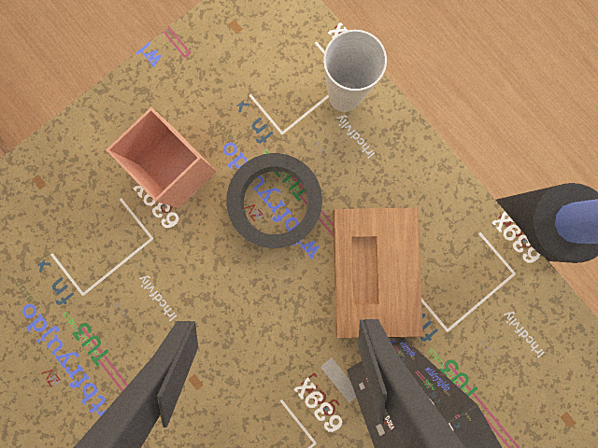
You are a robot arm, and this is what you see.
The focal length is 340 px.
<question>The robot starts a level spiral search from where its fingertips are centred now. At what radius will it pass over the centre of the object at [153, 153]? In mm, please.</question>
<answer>189</answer>
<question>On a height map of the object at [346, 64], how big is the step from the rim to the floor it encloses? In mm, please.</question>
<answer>80</answer>
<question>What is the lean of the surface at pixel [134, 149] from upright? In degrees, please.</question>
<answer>0</answer>
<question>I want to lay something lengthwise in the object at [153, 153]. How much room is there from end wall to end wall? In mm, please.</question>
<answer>68</answer>
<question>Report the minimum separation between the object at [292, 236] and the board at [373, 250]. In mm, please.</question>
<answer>14</answer>
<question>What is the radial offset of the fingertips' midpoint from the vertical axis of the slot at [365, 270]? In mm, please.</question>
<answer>82</answer>
